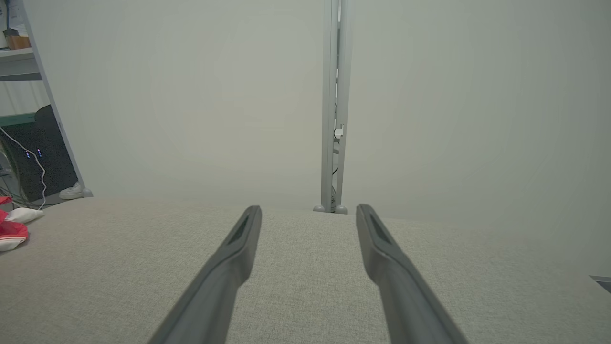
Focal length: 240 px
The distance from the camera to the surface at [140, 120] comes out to 77cm.
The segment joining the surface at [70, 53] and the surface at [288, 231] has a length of 94cm.
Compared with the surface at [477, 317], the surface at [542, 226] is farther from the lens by 42cm.
